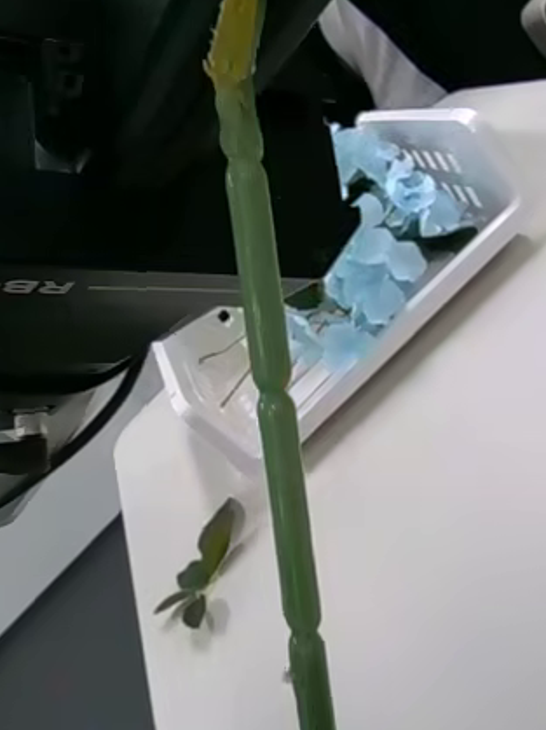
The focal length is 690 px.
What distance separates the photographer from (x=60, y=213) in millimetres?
128

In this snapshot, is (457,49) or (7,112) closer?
(7,112)

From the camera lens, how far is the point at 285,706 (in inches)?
18.04

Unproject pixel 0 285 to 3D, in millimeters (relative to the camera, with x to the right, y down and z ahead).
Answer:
(-52, -15, 128)

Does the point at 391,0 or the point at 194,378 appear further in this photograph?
the point at 391,0

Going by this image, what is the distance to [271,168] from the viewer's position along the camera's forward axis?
0.161 metres

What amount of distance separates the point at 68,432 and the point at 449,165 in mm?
565

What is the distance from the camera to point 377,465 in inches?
22.47

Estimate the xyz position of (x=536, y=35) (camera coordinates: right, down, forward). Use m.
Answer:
(0.433, -0.541, 1.207)

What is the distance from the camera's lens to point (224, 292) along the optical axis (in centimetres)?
15.5

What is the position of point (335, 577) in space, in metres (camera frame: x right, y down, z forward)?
(0.047, 0.161, 0.512)

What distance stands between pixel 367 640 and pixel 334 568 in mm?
77

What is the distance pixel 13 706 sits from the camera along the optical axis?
7.374 ft

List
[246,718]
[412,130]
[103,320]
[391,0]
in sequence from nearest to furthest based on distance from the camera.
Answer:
1. [103,320]
2. [246,718]
3. [412,130]
4. [391,0]

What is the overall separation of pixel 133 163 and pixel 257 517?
54.1cm

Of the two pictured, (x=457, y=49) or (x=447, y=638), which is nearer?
(x=447, y=638)

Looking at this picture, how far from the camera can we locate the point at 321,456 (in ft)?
2.079

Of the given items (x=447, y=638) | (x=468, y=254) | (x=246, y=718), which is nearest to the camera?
(x=447, y=638)

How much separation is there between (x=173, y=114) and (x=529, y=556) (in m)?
0.374

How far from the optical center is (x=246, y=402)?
787 mm

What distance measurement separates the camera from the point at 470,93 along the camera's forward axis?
0.994 meters

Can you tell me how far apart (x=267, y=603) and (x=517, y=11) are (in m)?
1.082

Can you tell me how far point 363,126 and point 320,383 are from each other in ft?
1.029
